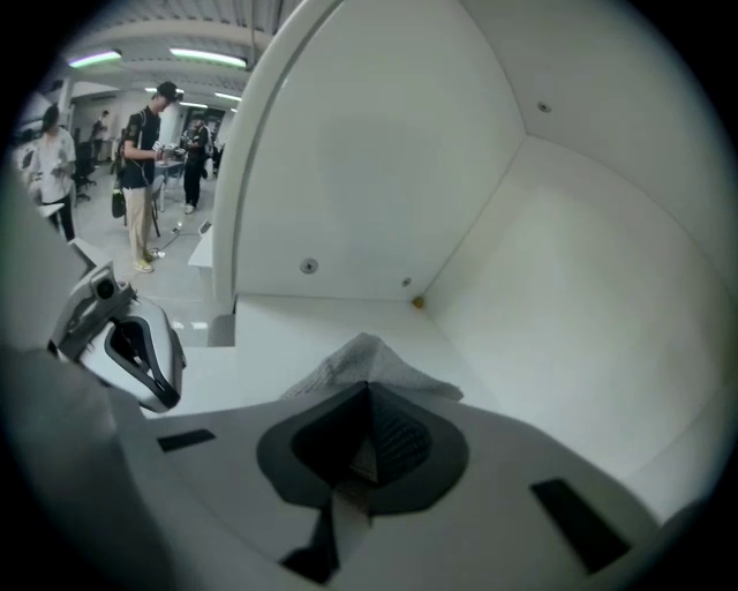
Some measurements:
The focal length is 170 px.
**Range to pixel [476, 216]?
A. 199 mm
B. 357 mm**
A

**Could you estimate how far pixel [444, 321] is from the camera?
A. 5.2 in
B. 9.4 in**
B

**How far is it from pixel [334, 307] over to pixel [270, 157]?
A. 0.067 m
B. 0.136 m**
B

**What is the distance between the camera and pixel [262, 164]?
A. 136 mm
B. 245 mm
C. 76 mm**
C

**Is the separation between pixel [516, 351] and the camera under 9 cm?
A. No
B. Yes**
A

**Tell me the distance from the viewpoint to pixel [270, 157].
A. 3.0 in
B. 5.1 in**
A

